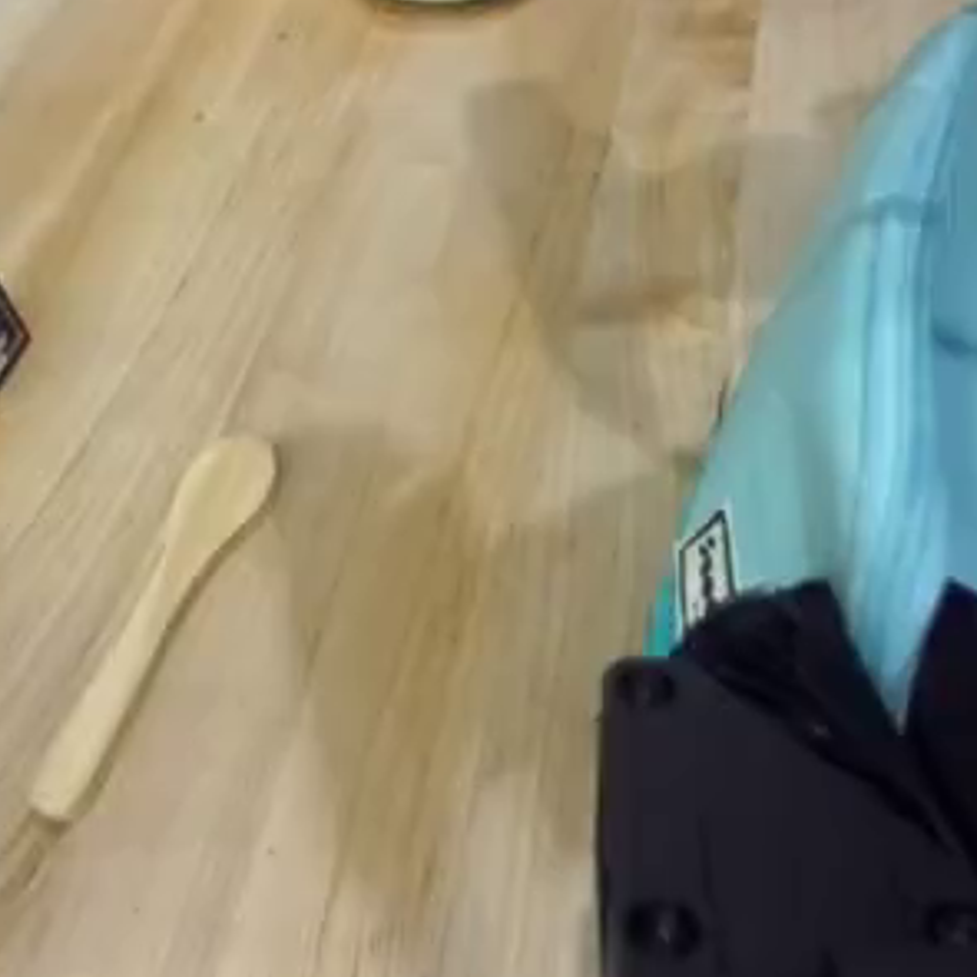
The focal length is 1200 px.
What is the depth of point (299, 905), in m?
0.257
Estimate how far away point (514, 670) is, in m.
0.288
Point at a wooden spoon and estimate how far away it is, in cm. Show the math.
Location: (226, 488)
Edges: (56, 823), (249, 438)
Size in the image = √((249 − 56)² + (823 − 438)²) = 431 px
True size ≈ 11.1 cm
Distance = focal length × true size / size in the image = 1200 × 11.1 / 431 = 30.9 cm
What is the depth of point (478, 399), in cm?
34.0
